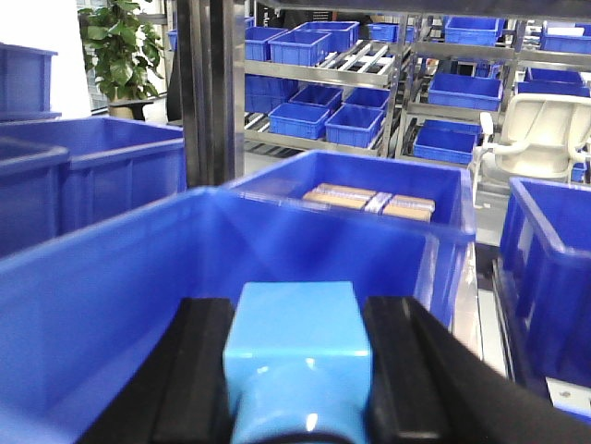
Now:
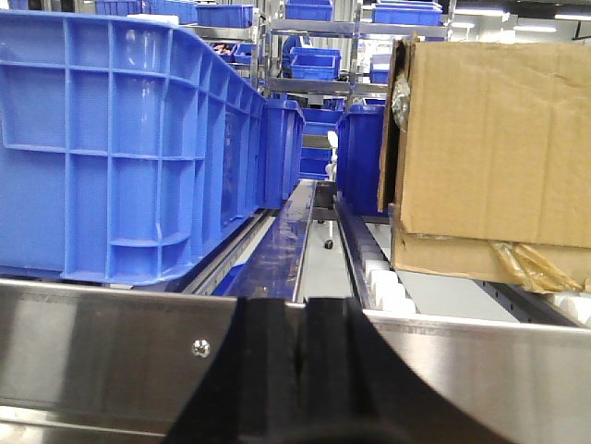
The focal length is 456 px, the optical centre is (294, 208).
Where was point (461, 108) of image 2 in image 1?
out of view
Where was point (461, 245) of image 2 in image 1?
out of view
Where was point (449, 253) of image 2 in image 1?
out of view
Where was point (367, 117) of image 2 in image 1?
[572, 269]
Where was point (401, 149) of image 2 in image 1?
out of view
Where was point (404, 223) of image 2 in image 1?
out of view
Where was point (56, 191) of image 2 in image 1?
out of view
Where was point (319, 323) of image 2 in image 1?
on the gripper
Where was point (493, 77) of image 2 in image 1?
out of view
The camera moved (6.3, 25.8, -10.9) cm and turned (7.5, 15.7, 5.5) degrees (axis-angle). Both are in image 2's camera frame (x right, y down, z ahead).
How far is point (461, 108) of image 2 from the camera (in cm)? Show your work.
Match in image 1: out of view, so can't triangulate
Estimated depth ≈ 37.0 cm
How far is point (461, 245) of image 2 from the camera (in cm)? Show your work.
Match in image 1: out of view, so can't triangulate
Estimated depth ≈ 38.7 cm
